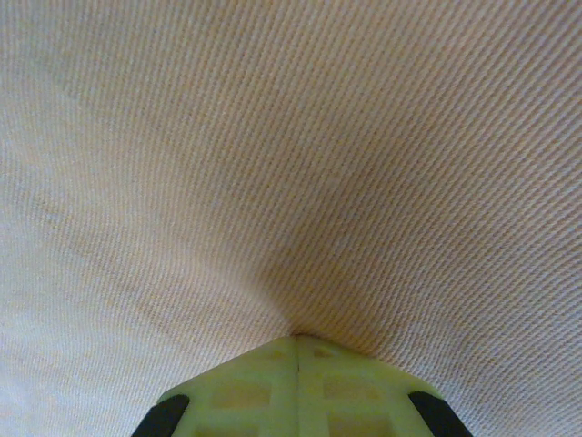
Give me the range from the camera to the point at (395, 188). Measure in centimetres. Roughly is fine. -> 7 cm
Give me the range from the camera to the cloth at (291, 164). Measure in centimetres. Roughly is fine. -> 7 cm
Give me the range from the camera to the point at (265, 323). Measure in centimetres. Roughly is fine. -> 9 cm
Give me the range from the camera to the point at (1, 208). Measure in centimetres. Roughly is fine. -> 10 cm
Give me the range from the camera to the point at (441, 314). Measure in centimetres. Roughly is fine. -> 8 cm
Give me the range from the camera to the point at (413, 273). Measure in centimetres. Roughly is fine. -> 7 cm
